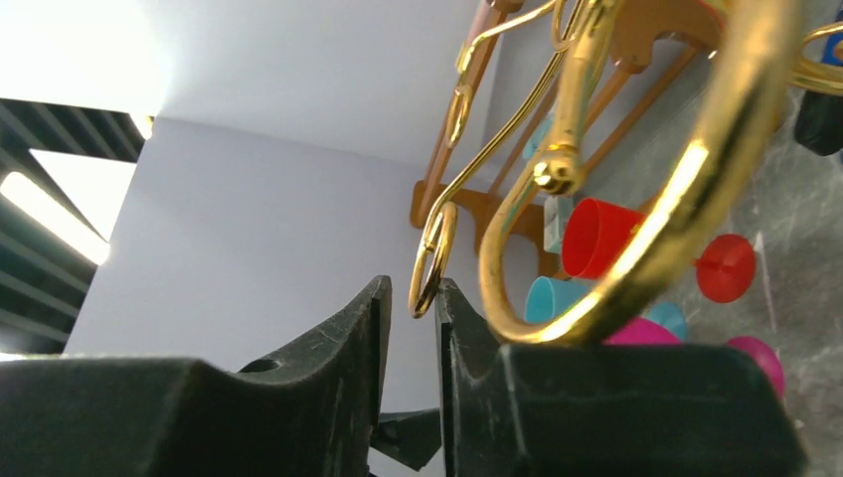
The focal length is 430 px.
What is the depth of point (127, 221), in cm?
82.0
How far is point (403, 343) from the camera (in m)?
0.833
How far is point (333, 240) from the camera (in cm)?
87.5
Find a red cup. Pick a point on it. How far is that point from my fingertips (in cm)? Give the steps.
Where the fingertips would meet: pixel (412, 290), depth ≈ 14.9 cm
Red cup: pixel (601, 221), depth ≈ 40.3 cm
Ahead = object depth − fingertip depth = 40.3 − 14.9 = 25.4 cm
Right of the fingertips ≈ 16.7 cm
Down from the fingertips ≈ -3.3 cm
Straight-line distance = √(ahead² + right² + down²) = √(25.4² + 16.7² + (-3.3)²) = 30.6 cm
